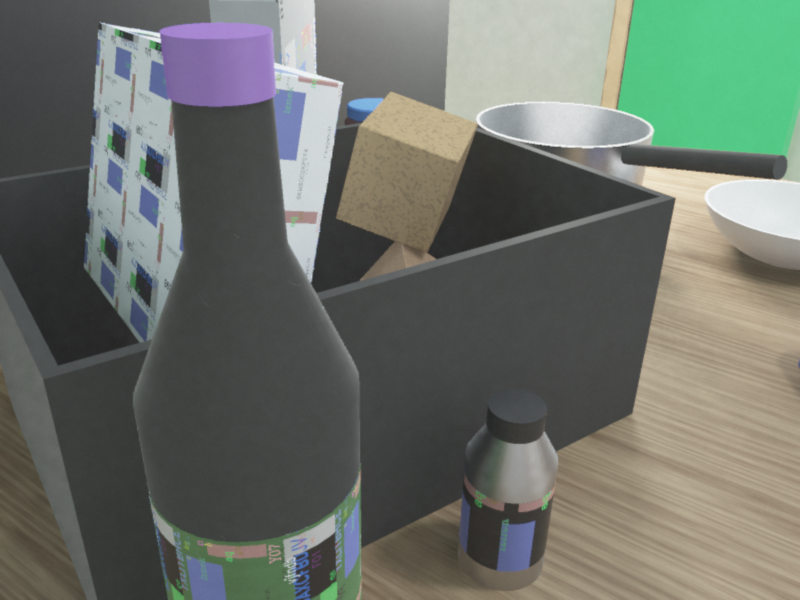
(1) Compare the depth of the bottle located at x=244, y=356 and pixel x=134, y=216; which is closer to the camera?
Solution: The bottle located at x=244, y=356.
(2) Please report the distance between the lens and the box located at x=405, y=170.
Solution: 503 mm.
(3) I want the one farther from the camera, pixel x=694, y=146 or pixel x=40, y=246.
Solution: Pixel x=694, y=146.
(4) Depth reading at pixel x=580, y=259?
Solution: 446 mm.
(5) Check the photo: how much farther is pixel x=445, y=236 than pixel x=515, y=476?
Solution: 310 mm.
